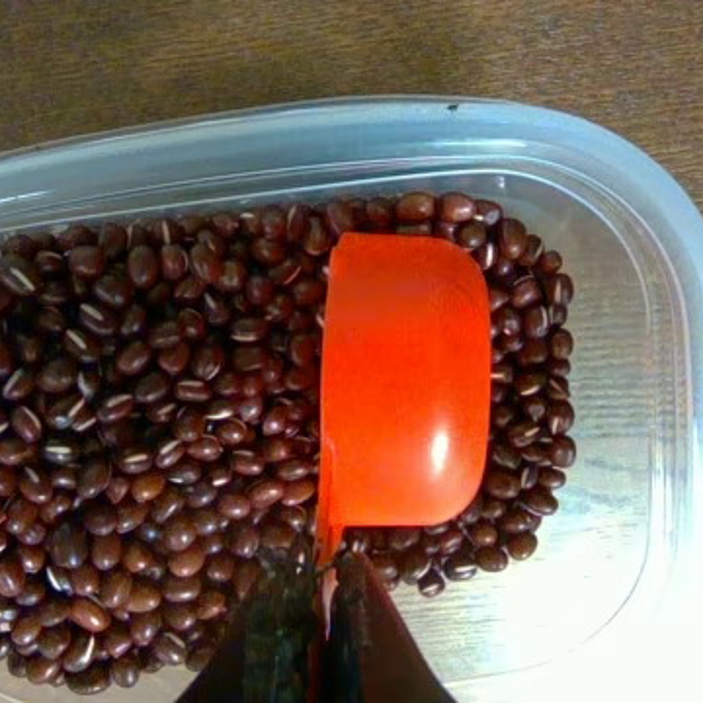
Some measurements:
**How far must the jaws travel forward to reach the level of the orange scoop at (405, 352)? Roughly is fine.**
That'd be 3 cm.

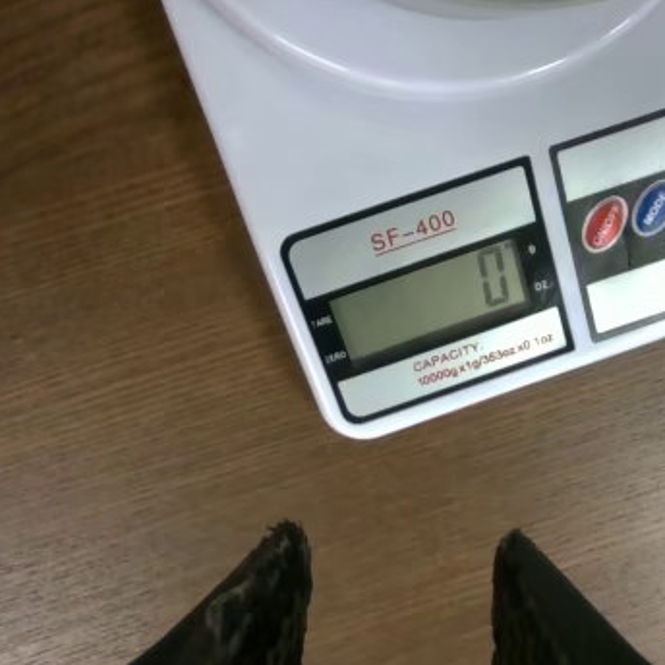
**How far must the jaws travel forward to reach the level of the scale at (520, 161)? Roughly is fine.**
That'd be 10 cm.

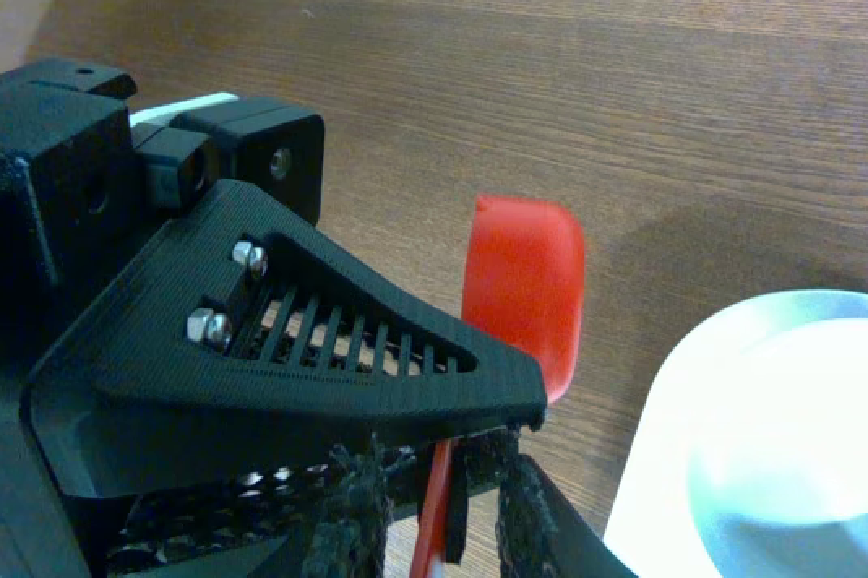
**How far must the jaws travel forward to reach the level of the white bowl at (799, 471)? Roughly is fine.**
That'd be 10 cm.

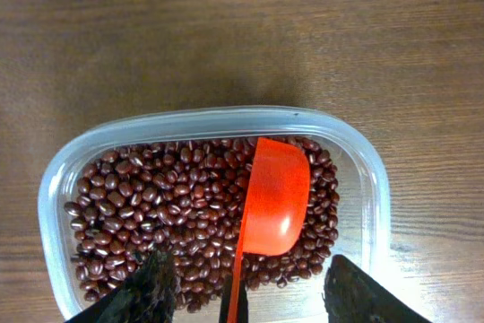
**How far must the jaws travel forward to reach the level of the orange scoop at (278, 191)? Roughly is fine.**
That'd be 5 cm.

